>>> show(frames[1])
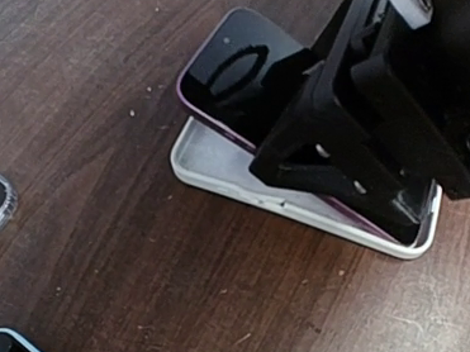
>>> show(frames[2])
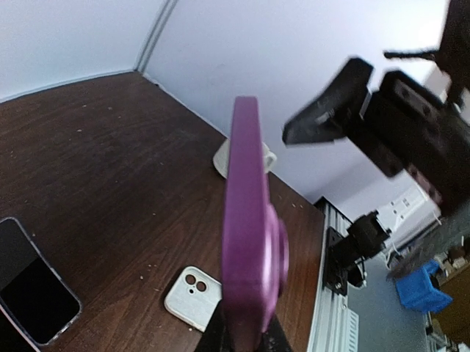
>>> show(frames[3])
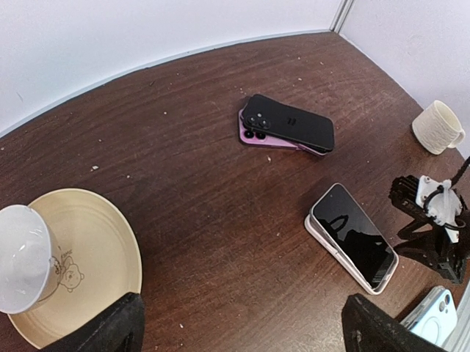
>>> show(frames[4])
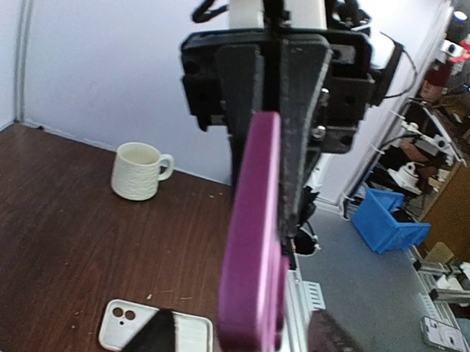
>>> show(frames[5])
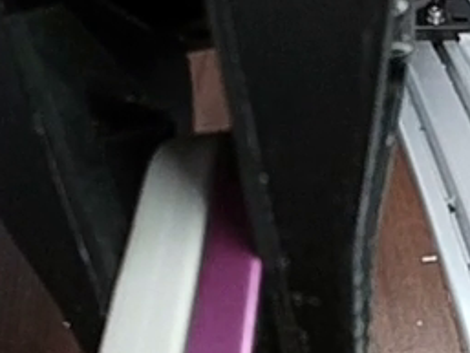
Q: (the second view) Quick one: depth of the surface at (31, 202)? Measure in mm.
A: 248 millimeters
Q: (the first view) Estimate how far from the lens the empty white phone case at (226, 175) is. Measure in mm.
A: 224 millimeters
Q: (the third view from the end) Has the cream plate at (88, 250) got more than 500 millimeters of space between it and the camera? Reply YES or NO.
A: NO
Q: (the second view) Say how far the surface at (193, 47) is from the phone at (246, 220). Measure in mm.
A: 727 millimeters
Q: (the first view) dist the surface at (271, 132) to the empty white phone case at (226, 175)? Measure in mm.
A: 56 millimeters
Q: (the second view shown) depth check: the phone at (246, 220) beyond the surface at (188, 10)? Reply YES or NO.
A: NO
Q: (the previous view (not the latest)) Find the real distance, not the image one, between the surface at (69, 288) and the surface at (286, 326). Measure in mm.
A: 343 millimeters
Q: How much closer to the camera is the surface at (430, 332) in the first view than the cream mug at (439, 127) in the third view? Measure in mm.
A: 205 millimeters
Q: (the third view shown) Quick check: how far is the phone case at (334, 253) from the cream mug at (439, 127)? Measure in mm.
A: 376 millimeters
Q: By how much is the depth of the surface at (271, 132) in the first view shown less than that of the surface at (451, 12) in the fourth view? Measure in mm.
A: 302 millimeters
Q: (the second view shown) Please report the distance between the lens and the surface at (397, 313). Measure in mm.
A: 521 millimeters
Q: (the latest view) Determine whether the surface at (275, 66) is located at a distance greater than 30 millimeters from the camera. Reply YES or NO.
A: YES
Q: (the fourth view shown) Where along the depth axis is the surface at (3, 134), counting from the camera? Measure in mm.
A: 542 millimeters
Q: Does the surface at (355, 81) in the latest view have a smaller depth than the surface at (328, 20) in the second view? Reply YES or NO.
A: YES
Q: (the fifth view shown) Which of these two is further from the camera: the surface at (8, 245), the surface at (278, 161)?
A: the surface at (8, 245)
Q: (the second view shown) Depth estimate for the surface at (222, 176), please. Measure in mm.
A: 526 millimeters
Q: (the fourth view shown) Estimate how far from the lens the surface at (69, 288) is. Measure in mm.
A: 328 millimeters
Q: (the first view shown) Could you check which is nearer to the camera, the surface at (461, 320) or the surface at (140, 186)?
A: the surface at (461, 320)
